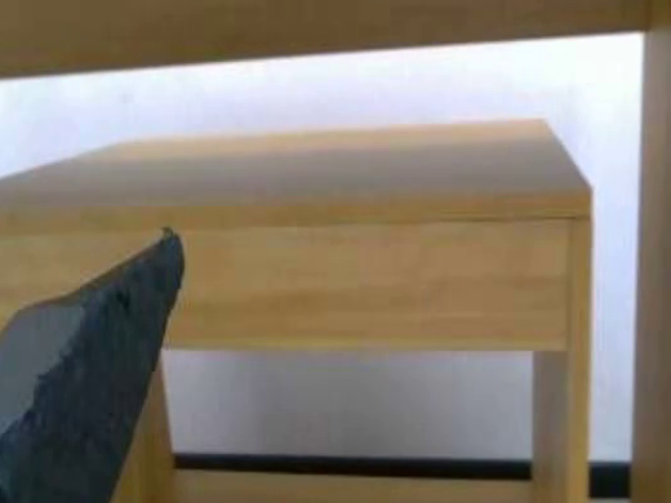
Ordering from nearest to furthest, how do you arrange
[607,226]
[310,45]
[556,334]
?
[556,334], [310,45], [607,226]

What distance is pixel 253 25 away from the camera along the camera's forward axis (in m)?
0.671

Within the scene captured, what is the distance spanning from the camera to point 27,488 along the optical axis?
0.263 ft

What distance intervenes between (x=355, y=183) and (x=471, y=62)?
1.489 ft

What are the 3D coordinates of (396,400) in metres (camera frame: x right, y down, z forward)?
(0.105, 0.185, 1.030)

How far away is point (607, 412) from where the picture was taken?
965mm

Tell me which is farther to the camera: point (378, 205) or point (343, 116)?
point (343, 116)

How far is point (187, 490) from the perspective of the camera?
925 mm

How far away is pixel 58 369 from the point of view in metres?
0.088

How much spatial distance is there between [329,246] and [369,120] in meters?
0.496

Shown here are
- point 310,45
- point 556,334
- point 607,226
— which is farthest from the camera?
point 607,226

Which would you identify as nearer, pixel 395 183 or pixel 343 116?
pixel 395 183

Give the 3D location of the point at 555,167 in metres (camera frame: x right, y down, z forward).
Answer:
(0.188, -0.054, 0.515)

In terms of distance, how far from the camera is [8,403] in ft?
0.272

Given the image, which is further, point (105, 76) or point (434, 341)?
point (105, 76)

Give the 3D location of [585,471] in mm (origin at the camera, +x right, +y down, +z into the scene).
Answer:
(193, 127, 462)

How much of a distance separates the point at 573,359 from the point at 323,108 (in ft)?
1.910

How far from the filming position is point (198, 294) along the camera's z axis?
0.502m

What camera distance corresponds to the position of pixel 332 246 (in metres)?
0.472

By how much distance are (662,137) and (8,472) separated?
0.571m

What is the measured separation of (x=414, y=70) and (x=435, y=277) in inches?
19.88

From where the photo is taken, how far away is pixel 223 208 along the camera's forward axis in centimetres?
48.3

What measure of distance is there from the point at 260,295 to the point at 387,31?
0.273 m
